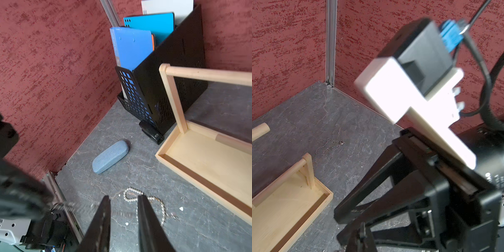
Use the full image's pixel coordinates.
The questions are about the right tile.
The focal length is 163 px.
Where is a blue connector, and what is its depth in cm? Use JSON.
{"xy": [451, 34], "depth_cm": 9.2}
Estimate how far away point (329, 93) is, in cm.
79.7
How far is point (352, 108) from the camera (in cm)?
76.3
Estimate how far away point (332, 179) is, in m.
0.537
